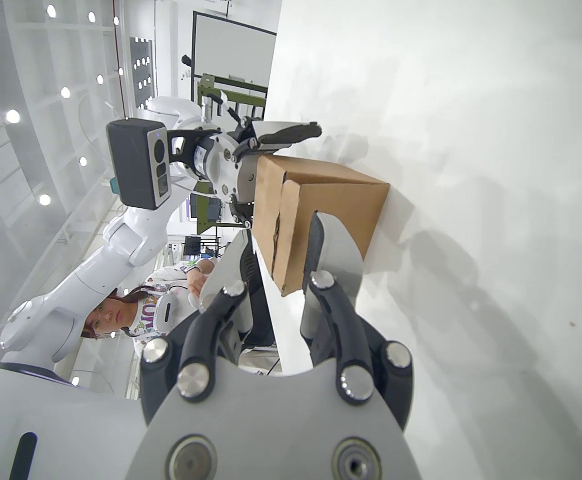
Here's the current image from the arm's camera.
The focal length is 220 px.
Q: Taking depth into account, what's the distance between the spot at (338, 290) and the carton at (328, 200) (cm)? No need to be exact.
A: 7cm.
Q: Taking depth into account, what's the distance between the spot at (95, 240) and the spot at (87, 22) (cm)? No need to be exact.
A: 442cm.
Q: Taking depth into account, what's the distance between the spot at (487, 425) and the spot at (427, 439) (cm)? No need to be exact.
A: 5cm.
